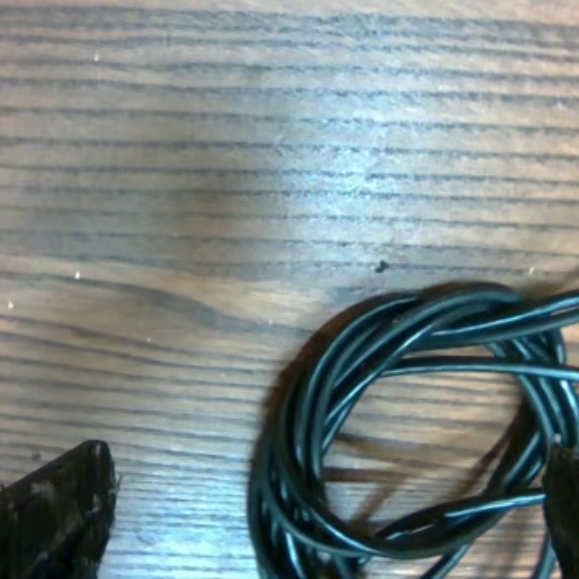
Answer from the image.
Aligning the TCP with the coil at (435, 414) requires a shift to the right.
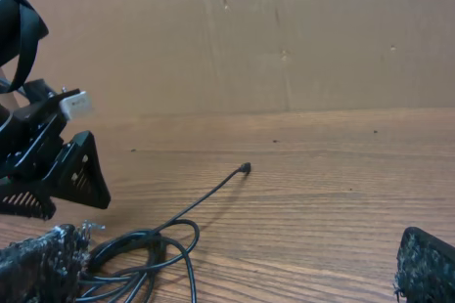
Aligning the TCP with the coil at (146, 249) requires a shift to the left.
